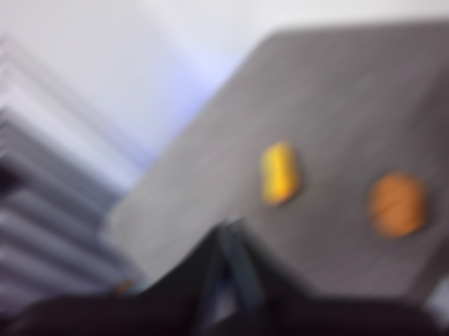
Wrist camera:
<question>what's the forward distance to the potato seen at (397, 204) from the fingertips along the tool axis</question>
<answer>Around 28.4 cm forward.</answer>
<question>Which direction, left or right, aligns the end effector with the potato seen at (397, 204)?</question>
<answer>Pretty sure it's right.</answer>
